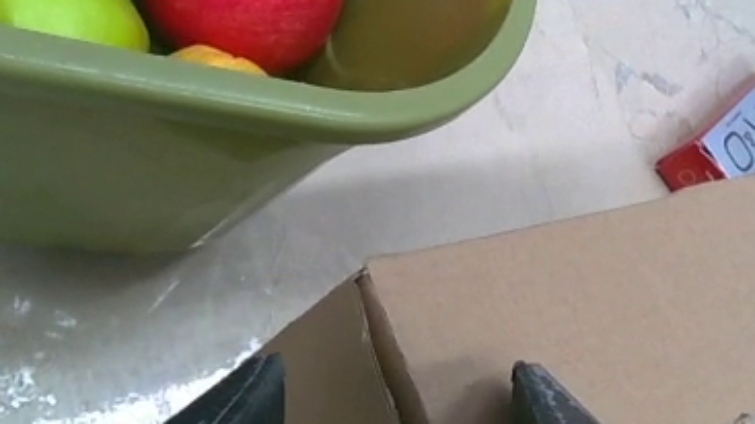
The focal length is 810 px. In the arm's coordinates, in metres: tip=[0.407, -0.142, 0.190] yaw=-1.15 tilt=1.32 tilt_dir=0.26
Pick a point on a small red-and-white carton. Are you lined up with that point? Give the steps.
Small red-and-white carton: pixel (747, 126)
Where the gripper would land if lowered straight down: (394, 375)
Gap right in the picture ≈ 0.337 m
Gap up in the picture ≈ 0.248 m
Picture right, in the arm's axes = (cos(yaw), sin(yaw)) = (cos(-1.15), sin(-1.15)) = (0.408, -0.913)
Picture up, in the arm's axes = (-sin(yaw), cos(yaw)) = (0.913, 0.408)
Move = gap right * picture right + gap up * picture up = 0.337 * (0.408, -0.913) + 0.248 * (0.913, 0.408) = (0.364, -0.206) m
New position = tip + move = (0.407, -0.142) + (0.364, -0.206) = (0.771, -0.348) m
Distance to move = sqrt(0.364^2 + (-0.206)^2) = 0.418 m
Lined up (within 0.02 m)? 0.418 >= 0.02, so no
